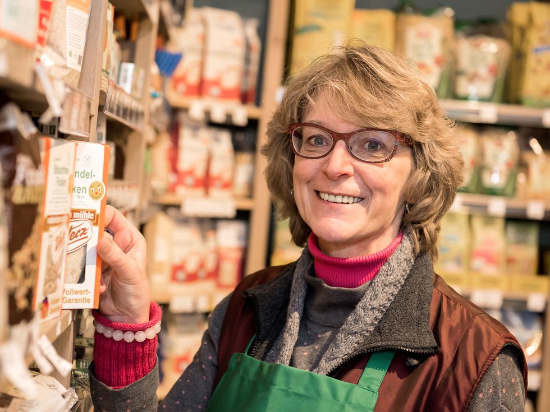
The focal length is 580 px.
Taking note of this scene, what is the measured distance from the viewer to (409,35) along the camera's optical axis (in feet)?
9.95

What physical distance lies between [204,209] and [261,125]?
0.54 metres

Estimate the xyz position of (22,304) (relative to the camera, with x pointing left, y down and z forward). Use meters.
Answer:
(0.32, 0.13, 0.73)

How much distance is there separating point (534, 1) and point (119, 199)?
2.75m

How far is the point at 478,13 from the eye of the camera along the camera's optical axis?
3.57m

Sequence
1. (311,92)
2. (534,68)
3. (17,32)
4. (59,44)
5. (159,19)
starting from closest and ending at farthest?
(17,32) → (59,44) → (311,92) → (159,19) → (534,68)

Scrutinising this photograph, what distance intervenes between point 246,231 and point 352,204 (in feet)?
6.00

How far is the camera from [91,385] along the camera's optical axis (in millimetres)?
1294

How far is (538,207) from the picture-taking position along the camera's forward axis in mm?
3014

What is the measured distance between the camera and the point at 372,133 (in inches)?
56.1

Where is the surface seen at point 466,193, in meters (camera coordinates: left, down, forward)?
(-1.03, -0.07, 3.10)

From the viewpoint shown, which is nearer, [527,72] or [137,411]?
[137,411]

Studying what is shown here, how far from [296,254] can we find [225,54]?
44.1 inches

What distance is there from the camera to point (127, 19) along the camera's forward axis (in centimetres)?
197

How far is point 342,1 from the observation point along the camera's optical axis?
301cm

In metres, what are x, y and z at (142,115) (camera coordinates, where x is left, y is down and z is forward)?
(0.46, -0.31, 1.98)

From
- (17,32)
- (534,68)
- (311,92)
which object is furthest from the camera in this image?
(534,68)

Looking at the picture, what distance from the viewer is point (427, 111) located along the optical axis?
1.48 meters

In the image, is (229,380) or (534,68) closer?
(229,380)

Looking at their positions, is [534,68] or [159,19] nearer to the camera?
[159,19]

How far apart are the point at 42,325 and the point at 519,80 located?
296 centimetres

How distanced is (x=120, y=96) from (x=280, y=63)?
1719 millimetres

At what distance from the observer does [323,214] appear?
148 centimetres
